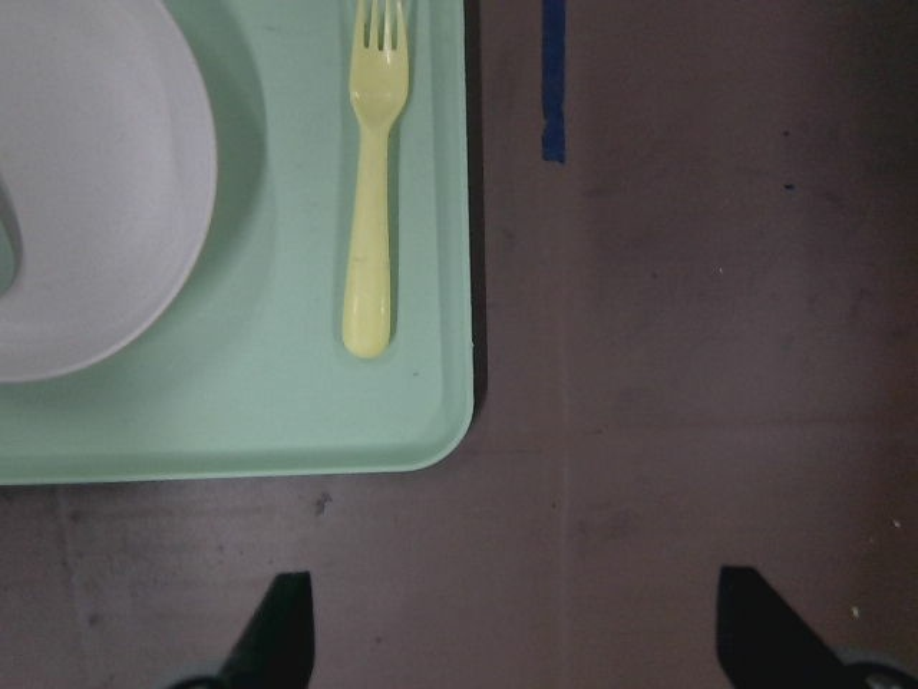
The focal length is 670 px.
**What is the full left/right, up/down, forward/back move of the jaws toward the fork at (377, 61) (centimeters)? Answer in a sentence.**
The gripper-frame move from the fingertips to the fork at (377, 61) is 4.9 cm to the left, 16.7 cm up and 14.4 cm forward.

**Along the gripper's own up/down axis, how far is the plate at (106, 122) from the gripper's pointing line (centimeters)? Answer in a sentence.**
To line the gripper up with the plate at (106, 122) in its own frame, it must move 14.2 cm up.

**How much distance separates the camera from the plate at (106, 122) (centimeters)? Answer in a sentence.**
By my estimate, the plate at (106, 122) is 29.2 cm from the camera.

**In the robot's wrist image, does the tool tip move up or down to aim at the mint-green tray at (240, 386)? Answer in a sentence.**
In the wrist camera image, pointing straight at the mint-green tray at (240, 386) requires the gripper to move up.

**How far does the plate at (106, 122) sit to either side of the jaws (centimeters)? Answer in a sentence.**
The horizontal offset in the image from the tool tip to the plate at (106, 122) is 16.9 cm to the left.

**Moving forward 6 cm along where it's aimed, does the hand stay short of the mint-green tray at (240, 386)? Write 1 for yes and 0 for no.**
1

